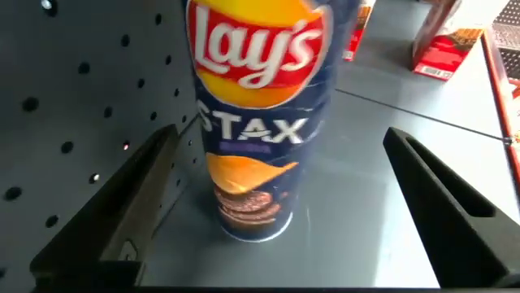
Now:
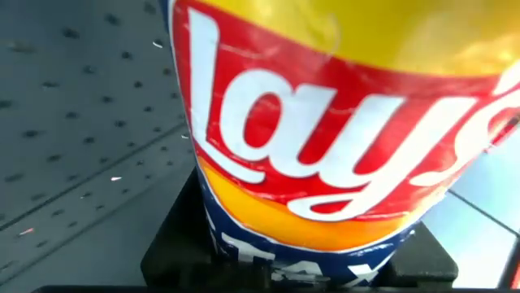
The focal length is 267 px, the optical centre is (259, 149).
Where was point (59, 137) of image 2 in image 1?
[61, 197]
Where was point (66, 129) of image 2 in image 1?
[68, 181]
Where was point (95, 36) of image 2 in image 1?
[89, 20]
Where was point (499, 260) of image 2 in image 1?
[507, 166]
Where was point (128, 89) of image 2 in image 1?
[136, 99]
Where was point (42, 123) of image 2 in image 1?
[34, 183]
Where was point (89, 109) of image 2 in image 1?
[94, 141]
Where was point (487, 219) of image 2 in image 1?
[481, 136]
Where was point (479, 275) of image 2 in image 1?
[503, 184]
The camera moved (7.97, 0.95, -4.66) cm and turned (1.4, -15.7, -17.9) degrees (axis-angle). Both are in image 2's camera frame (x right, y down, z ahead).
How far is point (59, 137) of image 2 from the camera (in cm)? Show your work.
In image 1: (61, 197)
Lens distortion: small
Without the rotation = (61, 197) rotated by (-1.4, 15.7, 17.9) degrees = (151, 152)
Disparity in x = 151 − 59 = 92 px
Pixels from centre = 151 − 259 = -108 px
Depth = (focal length × move right − pixels from centre × move ahead) ÷ disparity = (267 × 7.97 − (-108) × (-4.66)) ÷ 92 = (2127.99 − 503.28) ÷ 92 = 1624.71 ÷ 92 = 17.7 cm
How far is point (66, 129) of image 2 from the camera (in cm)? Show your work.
In image 1: (68, 181)
Lens distortion: small
Without the rotation = (68, 181) rotated by (-1.4, 15.7, 17.9) degrees = (160, 141)
Disparity in x = 160 − 66 = 94 px
Pixels from centre = 160 − 259 = -99 px
Depth = (focal length × move right − pixels from centre × move ahead) ÷ disparity = (267 × 7.97 − (-99) × (-4.66)) ÷ 94 = (2127.99 − 461.34) ÷ 94 = 1666.65 ÷ 94 = 17.7 cm
